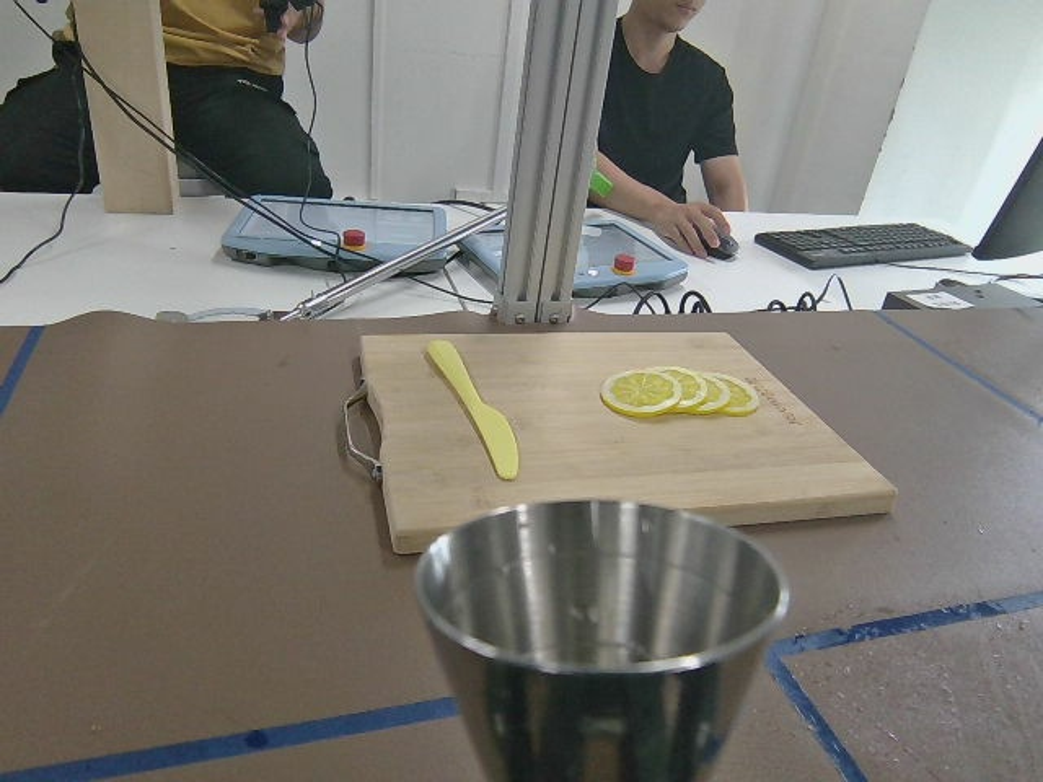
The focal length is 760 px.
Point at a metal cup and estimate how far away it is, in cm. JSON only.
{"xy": [598, 628], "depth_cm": 14.2}
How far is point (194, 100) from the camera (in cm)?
139.6
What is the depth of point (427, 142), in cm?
247.7
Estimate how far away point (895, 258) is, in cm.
134.7
